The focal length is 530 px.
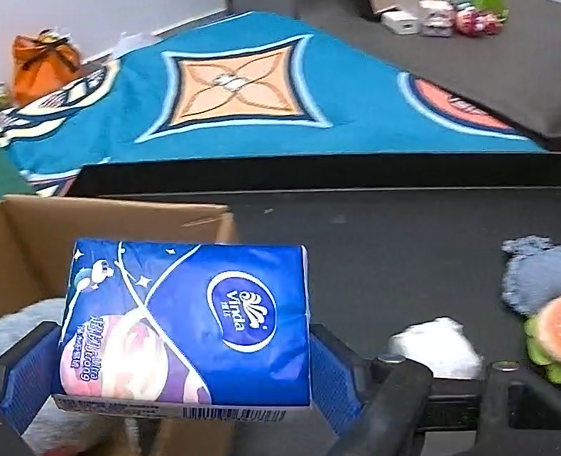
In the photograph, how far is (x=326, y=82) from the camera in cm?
50.1

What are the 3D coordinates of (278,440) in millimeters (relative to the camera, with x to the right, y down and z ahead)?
(2, 110, 261)

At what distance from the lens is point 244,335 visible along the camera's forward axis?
116mm

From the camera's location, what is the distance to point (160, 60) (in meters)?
0.576

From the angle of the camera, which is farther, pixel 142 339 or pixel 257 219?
pixel 257 219

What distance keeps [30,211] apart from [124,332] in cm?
19.6

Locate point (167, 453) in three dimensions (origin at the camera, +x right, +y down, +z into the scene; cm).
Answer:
(-3.7, 8.0, 17.3)

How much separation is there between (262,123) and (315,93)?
6.5 cm

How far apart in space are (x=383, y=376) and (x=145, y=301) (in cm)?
5.5

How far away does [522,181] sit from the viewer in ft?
1.194

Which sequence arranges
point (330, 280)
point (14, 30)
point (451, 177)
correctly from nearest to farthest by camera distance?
point (330, 280) → point (451, 177) → point (14, 30)

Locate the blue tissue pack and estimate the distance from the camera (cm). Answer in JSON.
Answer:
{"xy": [189, 322], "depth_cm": 11.6}

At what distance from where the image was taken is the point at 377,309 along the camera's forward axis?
0.313m

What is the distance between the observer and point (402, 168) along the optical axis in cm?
37.1

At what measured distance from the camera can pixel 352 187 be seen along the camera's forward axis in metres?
0.384

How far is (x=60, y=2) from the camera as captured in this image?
1246 millimetres

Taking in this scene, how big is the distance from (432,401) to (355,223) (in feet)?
0.905

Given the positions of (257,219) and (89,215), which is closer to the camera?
(89,215)
